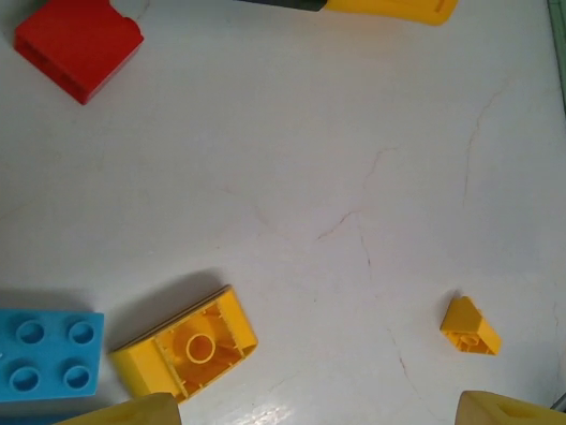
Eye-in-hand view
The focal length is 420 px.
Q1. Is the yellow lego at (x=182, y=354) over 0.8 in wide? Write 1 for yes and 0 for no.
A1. 1

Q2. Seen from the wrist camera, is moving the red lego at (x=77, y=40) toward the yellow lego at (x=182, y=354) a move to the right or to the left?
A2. right

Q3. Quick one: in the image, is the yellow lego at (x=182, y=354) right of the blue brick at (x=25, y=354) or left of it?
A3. right

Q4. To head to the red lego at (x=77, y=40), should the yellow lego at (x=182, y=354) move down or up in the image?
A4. up

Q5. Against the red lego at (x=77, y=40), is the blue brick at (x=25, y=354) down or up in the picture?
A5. down

